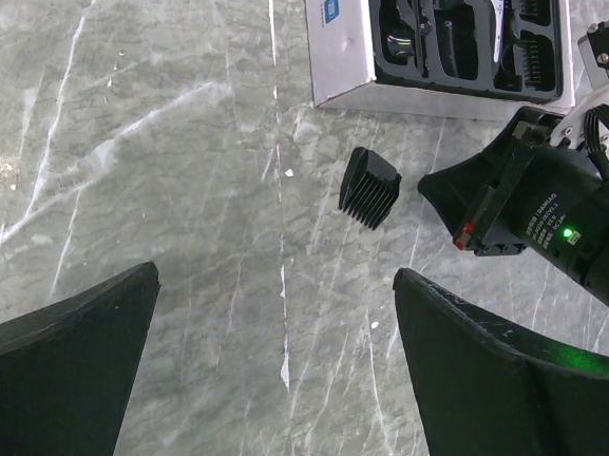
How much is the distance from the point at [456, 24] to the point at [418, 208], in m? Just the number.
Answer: 0.153
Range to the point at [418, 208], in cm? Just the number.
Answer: 36.8
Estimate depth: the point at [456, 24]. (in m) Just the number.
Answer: 0.338
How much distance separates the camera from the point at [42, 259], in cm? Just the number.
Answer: 20.8
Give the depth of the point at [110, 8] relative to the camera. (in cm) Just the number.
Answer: 22.6
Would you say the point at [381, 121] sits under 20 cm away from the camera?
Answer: no
